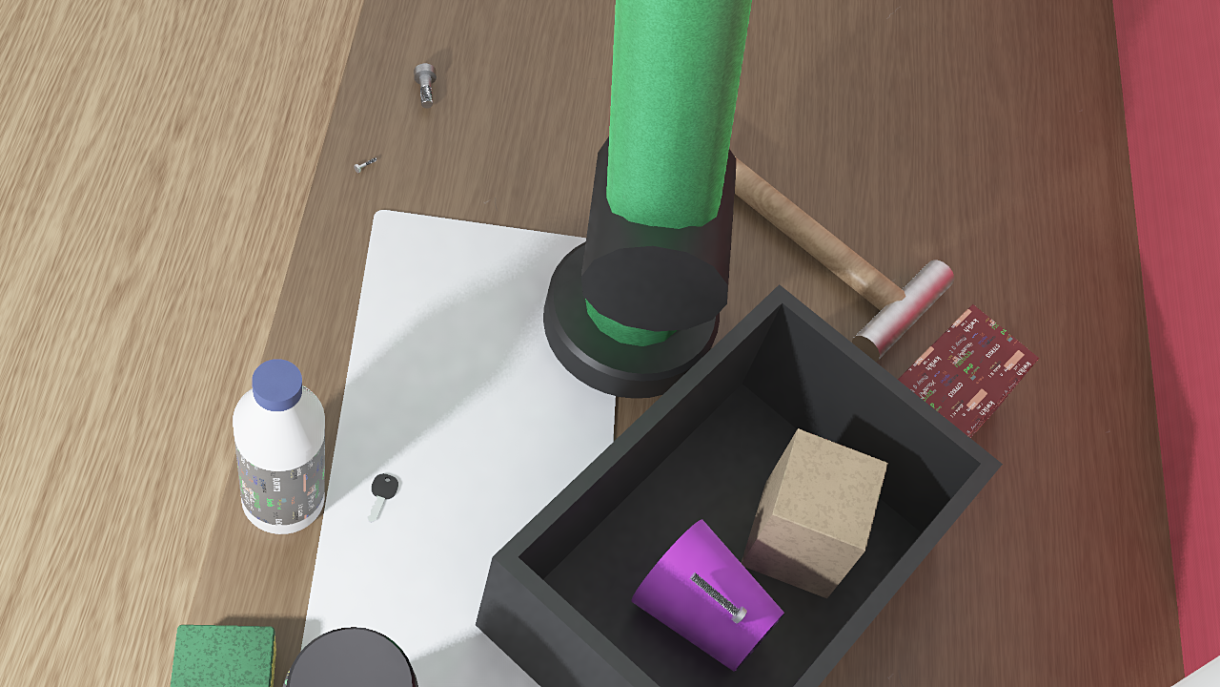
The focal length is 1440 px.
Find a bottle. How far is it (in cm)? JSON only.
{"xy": [280, 449], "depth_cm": 90.7}
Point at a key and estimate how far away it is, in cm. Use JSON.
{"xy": [382, 492], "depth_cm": 103.2}
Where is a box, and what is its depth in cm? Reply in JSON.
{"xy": [815, 513], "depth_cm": 98.0}
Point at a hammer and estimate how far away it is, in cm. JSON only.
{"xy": [849, 266], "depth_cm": 118.7}
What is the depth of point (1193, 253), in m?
1.18
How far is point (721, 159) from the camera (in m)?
0.93
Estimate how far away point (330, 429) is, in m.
1.06
